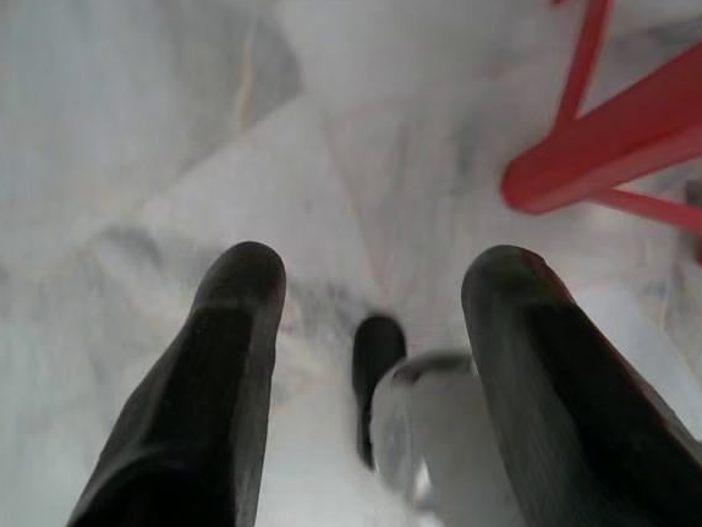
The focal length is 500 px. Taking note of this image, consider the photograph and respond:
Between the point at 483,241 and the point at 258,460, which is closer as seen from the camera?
the point at 258,460

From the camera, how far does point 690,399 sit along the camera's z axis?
0.69m

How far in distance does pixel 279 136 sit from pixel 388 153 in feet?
0.50

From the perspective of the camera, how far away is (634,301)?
69.3 cm

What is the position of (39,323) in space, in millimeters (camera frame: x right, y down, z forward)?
(-423, 81, 661)

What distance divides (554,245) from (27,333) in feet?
2.39

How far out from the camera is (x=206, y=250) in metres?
0.67

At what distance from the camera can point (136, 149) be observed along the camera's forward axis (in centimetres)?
67.4

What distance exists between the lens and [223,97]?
2.236 ft

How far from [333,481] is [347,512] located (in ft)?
0.15

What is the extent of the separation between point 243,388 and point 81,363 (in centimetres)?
70.5

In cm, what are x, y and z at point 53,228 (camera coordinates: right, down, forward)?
(-40.8, -4.8, 66.6)

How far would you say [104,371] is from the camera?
662mm

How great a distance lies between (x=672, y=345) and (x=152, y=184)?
0.75 meters

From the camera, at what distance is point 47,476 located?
2.147ft

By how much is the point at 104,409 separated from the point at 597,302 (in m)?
0.69

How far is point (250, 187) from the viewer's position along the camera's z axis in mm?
678

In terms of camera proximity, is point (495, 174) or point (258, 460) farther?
point (495, 174)

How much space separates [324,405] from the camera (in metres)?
0.67

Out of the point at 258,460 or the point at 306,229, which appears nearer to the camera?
the point at 258,460

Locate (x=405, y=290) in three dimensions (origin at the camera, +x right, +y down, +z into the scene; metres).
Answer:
(0.073, 0.037, 0.679)
